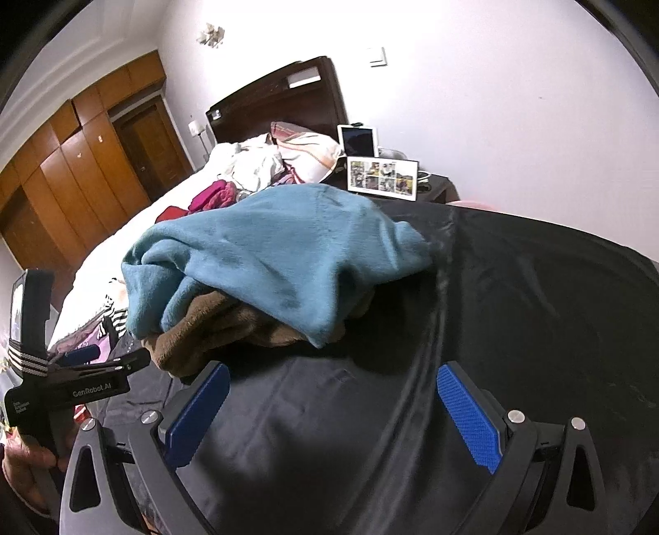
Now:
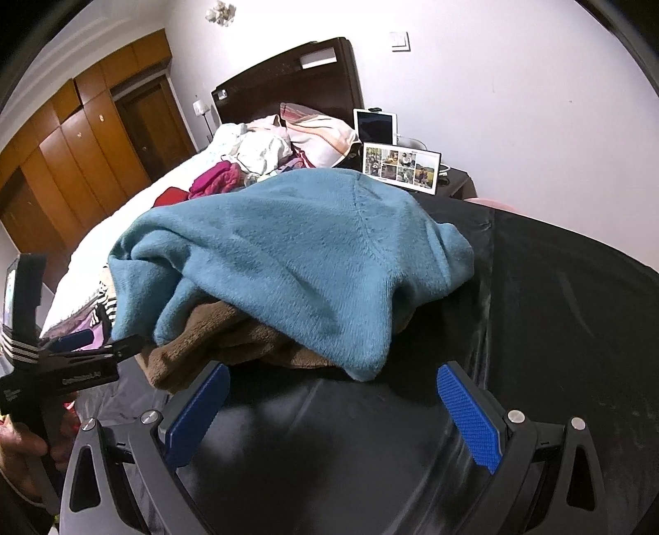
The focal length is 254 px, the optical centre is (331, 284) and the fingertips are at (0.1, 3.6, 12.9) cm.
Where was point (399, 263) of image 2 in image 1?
[345, 253]
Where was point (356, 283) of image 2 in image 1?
[313, 271]
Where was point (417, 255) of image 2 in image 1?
[365, 248]
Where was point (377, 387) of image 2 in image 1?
[343, 361]
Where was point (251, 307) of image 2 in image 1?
[232, 292]
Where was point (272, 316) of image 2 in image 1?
[248, 295]
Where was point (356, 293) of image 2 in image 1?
[313, 277]
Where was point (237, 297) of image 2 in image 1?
[224, 283]
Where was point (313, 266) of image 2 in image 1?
[282, 260]
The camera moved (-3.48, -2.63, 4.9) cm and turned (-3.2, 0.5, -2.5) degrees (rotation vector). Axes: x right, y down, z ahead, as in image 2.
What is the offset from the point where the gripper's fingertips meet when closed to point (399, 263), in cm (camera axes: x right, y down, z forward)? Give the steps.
In image 1: (345, 253)
Lens distortion: small
Corrected for the turn = (345, 253) rotated by (3.2, -0.5, 2.5) degrees = (345, 239)
Shift in x = 345 - 399 = -54 px
Pixels from centre = 345 - 331 = 14 px
Depth = (focal length × move right - pixels from centre × move ahead) / shift = (254 × (-3.48) - 14 × 4.9) / (-54) = (-883.92 - 68.6) / (-54) = -952.52 / (-54) = 17.6 cm
Right of the camera = (x - centre x) × depth / focal length = (399 - 331) × 17.6 / 254 = 4.7 cm
Down from the camera = (y - centre y) × depth / focal length = (263 - 284) × 17.6 / 254 = -1.5 cm
From the fingertips = (right, down, depth) - fingertips = (4.7, -1.5, 17.6) - (0.1, 3.6, 12.9) = (4.6, -5.1, 4.7) cm
If I closed now, would that point be between the fingertips? no
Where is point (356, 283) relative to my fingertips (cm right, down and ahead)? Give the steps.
In image 1: (313, 271)
Lens distortion: small
Corrected for the turn = (313, 271) rotated by (3.2, -0.5, 2.5) degrees = (312, 256)
Shift in x = 312 - 356 = -44 px
Pixels from centre = 312 - 331 = -19 px
Depth = (focal length × move right - pixels from centre × move ahead) / shift = (254 × (-3.48) - (-19) × 4.9) / (-44) = (-883.92 - (-93.1)) / (-44) = -790.82 / (-44) = 18.0 cm
Right of the camera = (x - centre x) × depth / focal length = (356 - 331) × 18.0 / 254 = 1.8 cm
Down from the camera = (y - centre y) × depth / focal length = (283 - 284) × 18.0 / 254 = -0.1 cm
From the fingertips = (right, down, depth) - fingertips = (1.8, -0.1, 18.0) - (0.1, 3.6, 12.9) = (1.7, -3.7, 5.1) cm
If I closed now, would that point be between the fingertips? no
